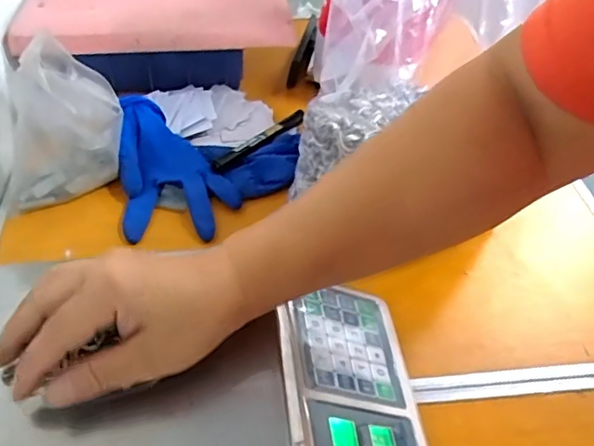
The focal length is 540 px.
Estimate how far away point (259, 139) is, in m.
0.60
